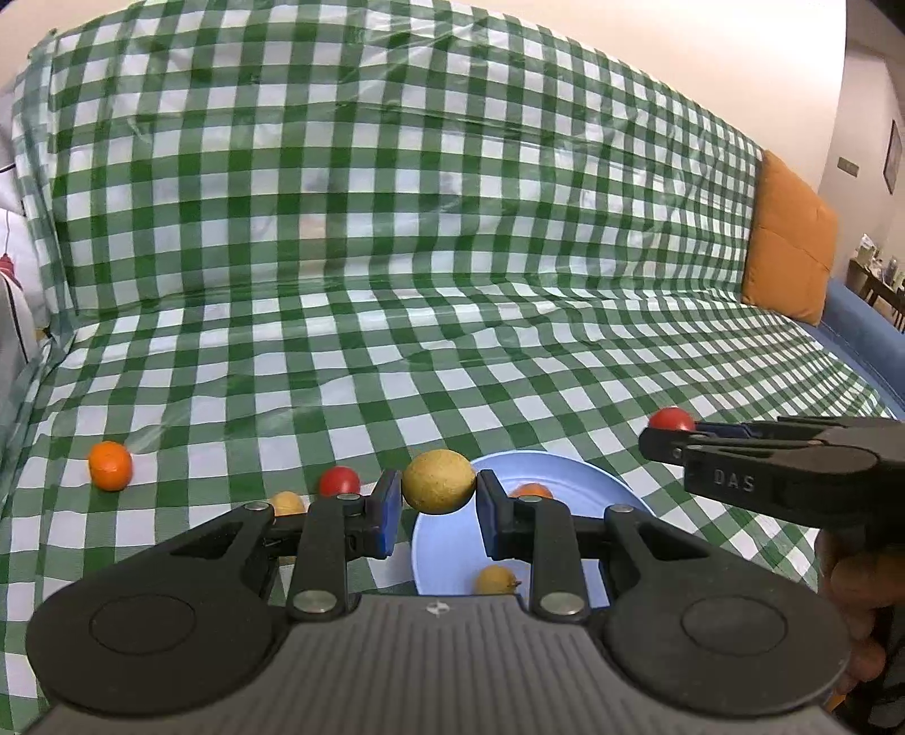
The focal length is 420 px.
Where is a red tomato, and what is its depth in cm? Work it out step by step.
Pixel: (337, 480)
Edges: (318, 482), (359, 478)
Span in pixels = √((359 − 318)² + (482 − 478)²) = 41 px
Physical span ≈ 3.1 cm
Distance from the camera = focal length × physical span / span in pixels = 420 × 3.1 / 41 = 31.8 cm
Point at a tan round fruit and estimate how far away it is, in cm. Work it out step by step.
Pixel: (438, 480)
Edges: (438, 449), (438, 514)
Span in pixels = 514 − 449 = 65 px
Physical span ≈ 2.3 cm
Distance from the camera = focal length × physical span / span in pixels = 420 × 2.3 / 65 = 14.9 cm
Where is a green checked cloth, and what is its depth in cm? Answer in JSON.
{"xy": [362, 236], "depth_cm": 52.0}
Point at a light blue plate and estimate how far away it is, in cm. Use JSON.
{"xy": [447, 547], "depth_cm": 27.8}
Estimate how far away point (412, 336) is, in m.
0.486
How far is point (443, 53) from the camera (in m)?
0.442
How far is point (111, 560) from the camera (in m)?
0.205
